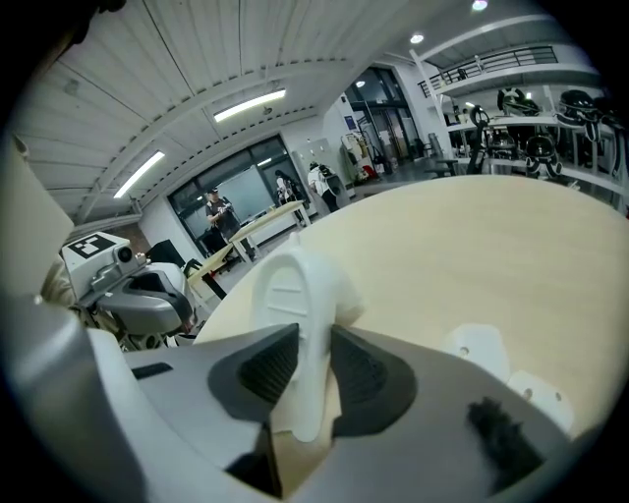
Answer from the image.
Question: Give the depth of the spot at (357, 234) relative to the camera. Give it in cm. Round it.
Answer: 35 cm

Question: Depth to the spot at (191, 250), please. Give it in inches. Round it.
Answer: 126 in

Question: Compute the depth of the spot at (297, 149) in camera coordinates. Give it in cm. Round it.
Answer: 309 cm

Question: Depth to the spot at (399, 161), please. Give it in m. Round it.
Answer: 4.40 m

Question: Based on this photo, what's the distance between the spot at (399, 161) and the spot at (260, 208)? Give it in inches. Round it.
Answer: 196 in

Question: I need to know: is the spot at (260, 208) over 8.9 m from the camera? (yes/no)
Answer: no

